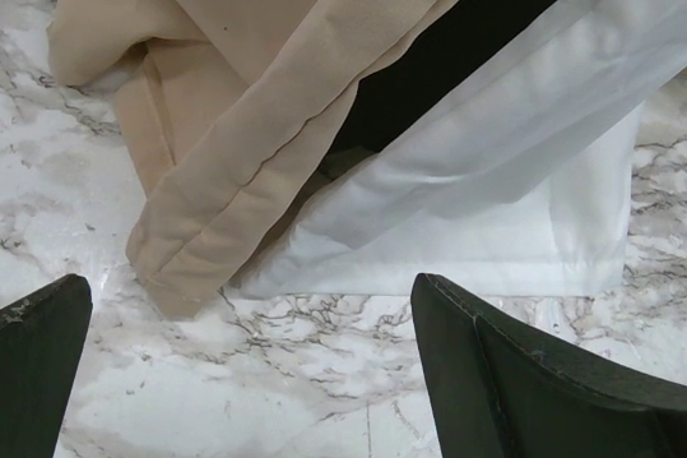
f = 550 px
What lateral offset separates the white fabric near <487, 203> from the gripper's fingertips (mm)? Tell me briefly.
Approximately 144 mm to the right.
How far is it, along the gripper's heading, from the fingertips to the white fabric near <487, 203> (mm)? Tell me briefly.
156 mm or so.
